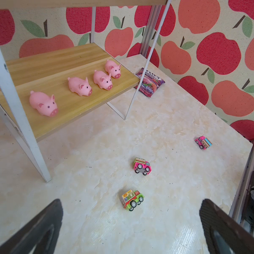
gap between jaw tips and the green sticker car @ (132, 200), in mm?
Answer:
Around 269 mm.
